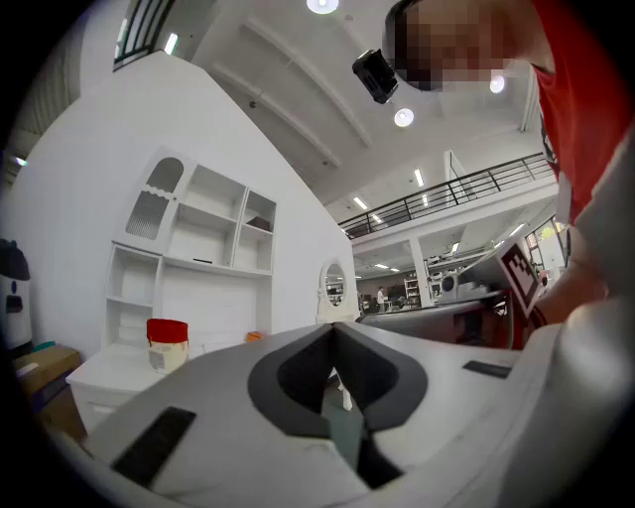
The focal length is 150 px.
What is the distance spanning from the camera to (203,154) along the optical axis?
0.976m

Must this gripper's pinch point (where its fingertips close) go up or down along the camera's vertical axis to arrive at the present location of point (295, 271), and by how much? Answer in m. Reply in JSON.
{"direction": "down", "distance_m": 0.141}

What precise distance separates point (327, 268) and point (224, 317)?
1.367 metres

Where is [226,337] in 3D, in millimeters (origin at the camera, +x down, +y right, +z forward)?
(611, -677, 884)

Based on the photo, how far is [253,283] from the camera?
3.814 ft

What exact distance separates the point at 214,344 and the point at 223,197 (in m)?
1.095

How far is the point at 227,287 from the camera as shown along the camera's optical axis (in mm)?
997

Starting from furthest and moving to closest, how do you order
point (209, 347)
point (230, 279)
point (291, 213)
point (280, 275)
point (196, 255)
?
point (291, 213), point (280, 275), point (230, 279), point (196, 255), point (209, 347)

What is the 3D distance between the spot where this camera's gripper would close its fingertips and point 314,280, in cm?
162.7

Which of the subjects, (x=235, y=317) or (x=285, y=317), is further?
(x=285, y=317)

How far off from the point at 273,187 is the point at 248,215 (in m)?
0.536

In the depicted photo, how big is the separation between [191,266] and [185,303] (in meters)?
0.257

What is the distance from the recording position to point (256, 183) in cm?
138.7

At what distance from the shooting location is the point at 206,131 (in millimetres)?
1005

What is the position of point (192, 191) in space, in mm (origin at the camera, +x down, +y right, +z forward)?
(-455, -962, 876)

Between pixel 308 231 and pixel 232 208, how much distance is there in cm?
94.0

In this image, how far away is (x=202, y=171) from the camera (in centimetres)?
79.6

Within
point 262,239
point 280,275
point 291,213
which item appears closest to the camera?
point 262,239

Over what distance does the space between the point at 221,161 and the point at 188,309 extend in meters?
1.268

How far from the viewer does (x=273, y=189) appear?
1.558 m

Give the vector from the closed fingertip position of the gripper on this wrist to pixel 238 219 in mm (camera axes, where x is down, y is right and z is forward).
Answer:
(-280, -579, 836)

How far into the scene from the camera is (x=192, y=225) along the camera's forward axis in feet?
2.880

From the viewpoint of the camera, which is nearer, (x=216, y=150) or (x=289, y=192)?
(x=216, y=150)

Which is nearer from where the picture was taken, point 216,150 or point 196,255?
point 196,255

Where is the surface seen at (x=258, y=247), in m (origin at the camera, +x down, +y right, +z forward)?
(-0.043, -0.533, 1.212)

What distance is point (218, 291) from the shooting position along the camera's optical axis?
0.940 meters
